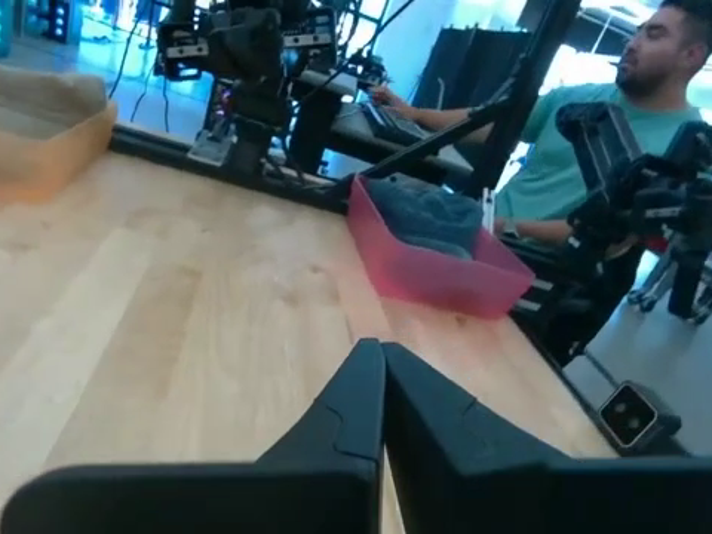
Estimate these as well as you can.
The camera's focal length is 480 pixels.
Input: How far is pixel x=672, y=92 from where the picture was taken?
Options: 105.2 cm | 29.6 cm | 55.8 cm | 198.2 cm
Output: 105.2 cm
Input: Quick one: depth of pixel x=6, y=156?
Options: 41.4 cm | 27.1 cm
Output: 41.4 cm
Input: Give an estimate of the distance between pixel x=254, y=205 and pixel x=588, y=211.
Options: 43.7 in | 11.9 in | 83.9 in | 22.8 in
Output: 22.8 in
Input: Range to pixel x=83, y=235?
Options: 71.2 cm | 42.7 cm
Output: 42.7 cm
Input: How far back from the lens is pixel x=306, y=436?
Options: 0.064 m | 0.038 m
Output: 0.064 m
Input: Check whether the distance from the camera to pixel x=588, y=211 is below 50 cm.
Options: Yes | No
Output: No
